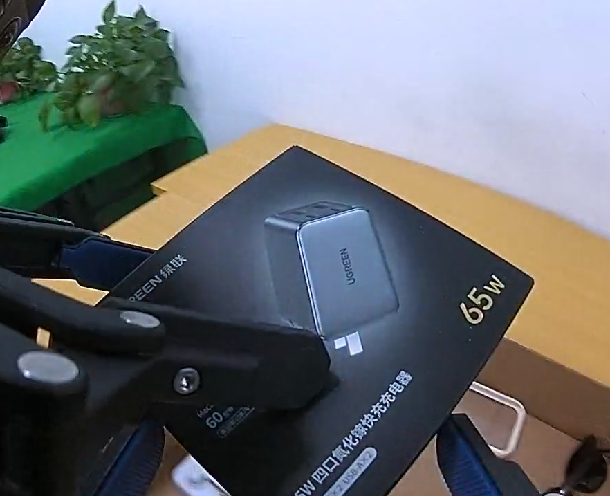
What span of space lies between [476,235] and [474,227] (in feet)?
0.068

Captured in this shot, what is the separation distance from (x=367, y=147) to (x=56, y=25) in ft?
4.805

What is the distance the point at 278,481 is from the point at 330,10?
912 mm

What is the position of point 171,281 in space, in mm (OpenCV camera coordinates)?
(-43, 11, 133)

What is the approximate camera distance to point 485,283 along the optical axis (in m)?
0.136

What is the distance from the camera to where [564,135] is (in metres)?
0.671

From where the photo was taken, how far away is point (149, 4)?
1.076m

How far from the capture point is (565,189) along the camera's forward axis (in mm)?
720

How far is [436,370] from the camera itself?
4.63 inches

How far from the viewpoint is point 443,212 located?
73.1 cm

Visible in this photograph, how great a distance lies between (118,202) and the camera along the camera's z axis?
129.5 centimetres

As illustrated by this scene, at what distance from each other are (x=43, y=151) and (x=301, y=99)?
74.3 centimetres

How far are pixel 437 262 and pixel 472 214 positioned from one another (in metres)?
0.648

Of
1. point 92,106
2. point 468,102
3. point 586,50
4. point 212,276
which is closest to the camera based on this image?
point 212,276

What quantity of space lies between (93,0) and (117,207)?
2.561 feet

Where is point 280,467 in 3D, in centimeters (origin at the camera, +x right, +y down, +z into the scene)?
(-0.6, 5.7, 10.0)

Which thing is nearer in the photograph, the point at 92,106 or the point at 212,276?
the point at 212,276

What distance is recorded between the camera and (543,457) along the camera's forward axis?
367mm

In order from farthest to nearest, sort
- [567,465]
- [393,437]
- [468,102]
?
[468,102] → [567,465] → [393,437]

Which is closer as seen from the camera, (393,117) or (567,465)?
(567,465)

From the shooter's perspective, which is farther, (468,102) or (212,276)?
(468,102)

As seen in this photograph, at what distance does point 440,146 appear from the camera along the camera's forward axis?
33.28 inches

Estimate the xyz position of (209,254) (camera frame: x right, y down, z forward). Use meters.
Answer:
(-0.032, 0.002, 0.140)
